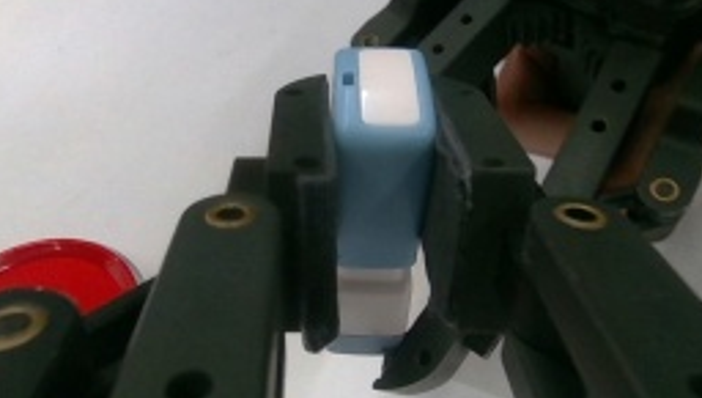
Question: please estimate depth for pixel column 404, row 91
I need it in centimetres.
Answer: About 10.4 cm

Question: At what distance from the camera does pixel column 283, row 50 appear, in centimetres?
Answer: About 35.3 cm

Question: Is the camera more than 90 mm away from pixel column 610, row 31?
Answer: Yep

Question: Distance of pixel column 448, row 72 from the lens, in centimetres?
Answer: About 15.2 cm

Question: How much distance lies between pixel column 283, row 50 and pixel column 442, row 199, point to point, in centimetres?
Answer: About 27.7 cm

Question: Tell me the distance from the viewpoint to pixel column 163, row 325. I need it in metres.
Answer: About 0.061 m

